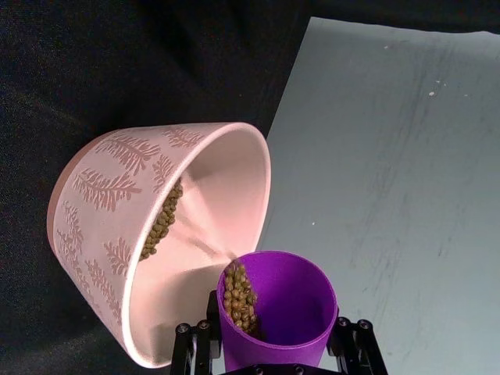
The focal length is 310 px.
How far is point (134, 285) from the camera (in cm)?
19.5
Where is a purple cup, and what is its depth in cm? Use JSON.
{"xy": [298, 308], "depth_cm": 15.8}
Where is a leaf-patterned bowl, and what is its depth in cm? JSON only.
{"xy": [110, 193], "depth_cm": 12.5}
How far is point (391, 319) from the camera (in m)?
0.56
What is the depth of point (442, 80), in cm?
60.9
